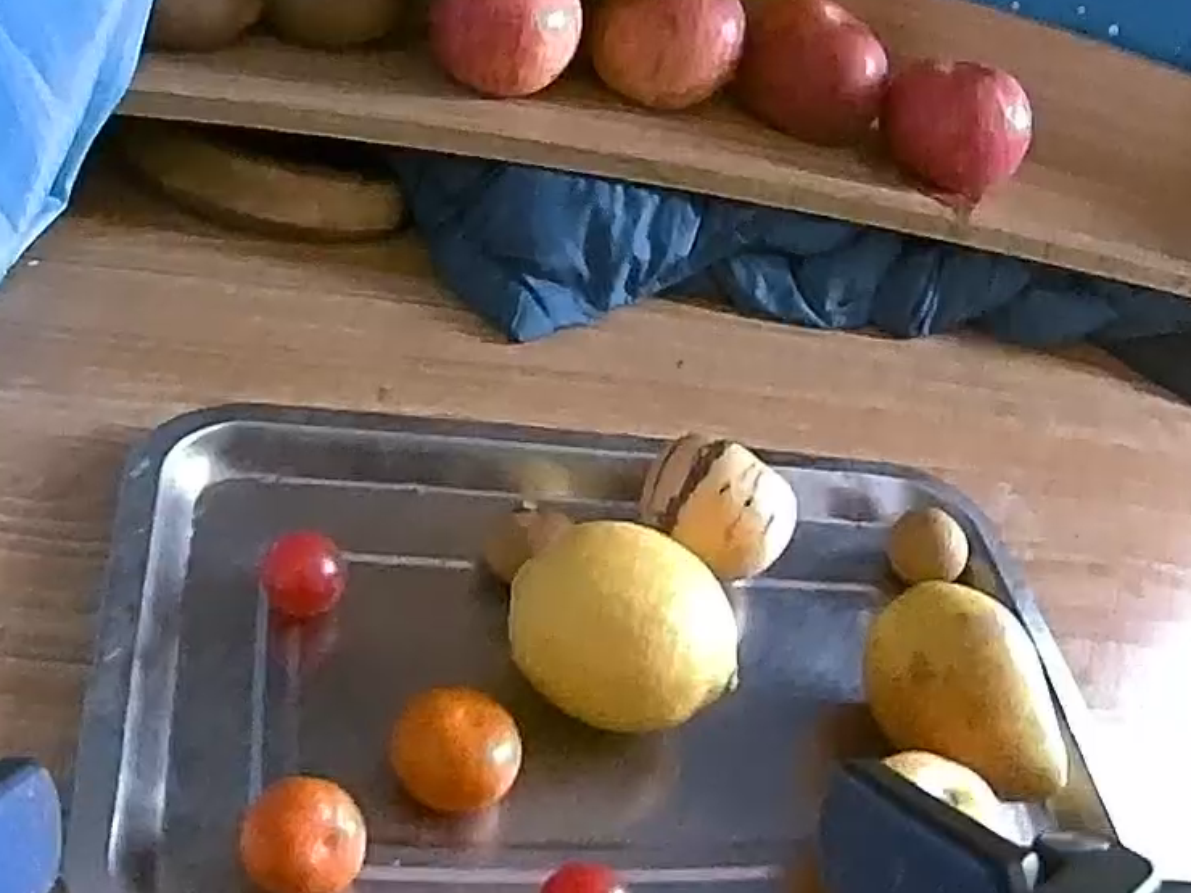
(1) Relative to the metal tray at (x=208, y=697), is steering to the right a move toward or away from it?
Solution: Away from
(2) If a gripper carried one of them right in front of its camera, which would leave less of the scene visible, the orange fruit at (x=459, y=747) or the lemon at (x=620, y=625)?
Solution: The lemon
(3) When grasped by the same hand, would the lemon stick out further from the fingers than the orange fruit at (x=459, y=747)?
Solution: Yes
